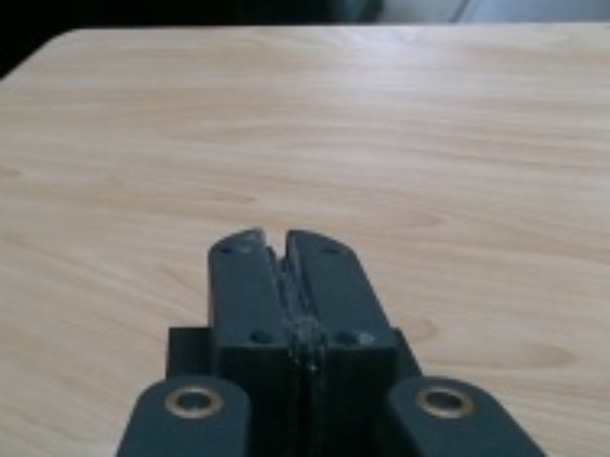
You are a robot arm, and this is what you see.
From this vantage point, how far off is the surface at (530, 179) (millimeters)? The range from the camera to the surface at (530, 179) is 344 millimeters.
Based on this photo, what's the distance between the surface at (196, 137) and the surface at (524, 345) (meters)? The straight-line distance between the surface at (196, 137) and the surface at (524, 345) is 0.24 meters.
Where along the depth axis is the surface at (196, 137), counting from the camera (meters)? The estimated depth of the surface at (196, 137) from the camera is 0.44 meters.
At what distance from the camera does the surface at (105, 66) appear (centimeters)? The estimated depth of the surface at (105, 66) from the camera is 55 centimeters.
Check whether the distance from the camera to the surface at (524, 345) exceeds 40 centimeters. no
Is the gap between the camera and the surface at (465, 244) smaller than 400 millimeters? yes
